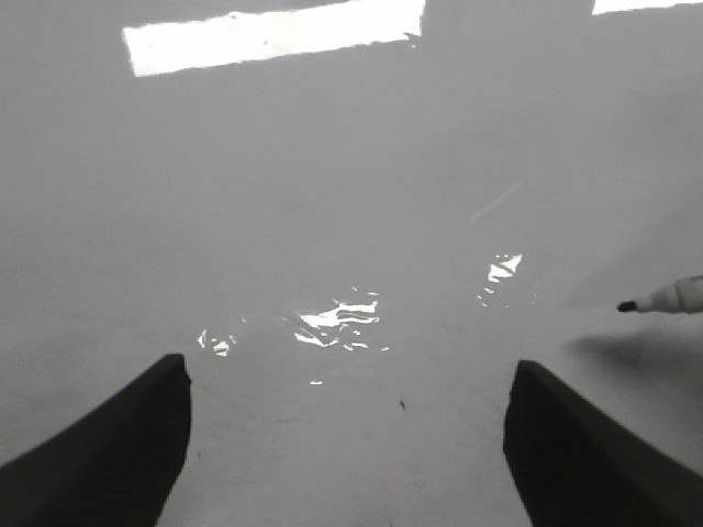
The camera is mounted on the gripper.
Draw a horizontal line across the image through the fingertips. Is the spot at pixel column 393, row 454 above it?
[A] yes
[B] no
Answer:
[B] no
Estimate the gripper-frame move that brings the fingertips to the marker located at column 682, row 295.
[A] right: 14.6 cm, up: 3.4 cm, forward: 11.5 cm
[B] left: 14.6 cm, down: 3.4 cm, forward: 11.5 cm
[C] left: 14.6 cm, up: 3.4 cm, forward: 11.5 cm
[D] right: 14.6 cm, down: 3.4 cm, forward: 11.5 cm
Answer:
[D] right: 14.6 cm, down: 3.4 cm, forward: 11.5 cm
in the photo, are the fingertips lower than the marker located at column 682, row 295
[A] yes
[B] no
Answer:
[A] yes
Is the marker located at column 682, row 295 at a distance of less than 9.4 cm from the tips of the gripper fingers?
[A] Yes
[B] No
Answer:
[B] No
